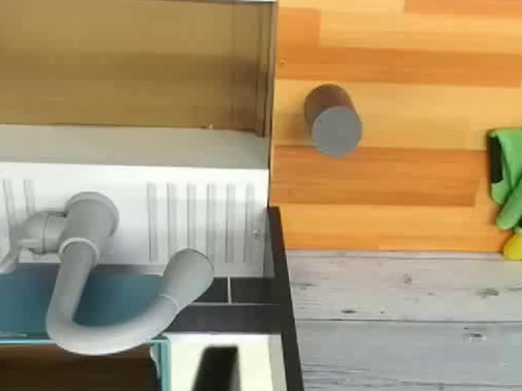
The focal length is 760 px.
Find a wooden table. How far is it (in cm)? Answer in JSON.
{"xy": [425, 174], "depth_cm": 71.7}
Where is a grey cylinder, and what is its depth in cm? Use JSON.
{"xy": [337, 129], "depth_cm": 61.9}
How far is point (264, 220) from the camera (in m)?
0.730
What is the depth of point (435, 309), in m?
0.678
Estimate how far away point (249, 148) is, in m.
0.754
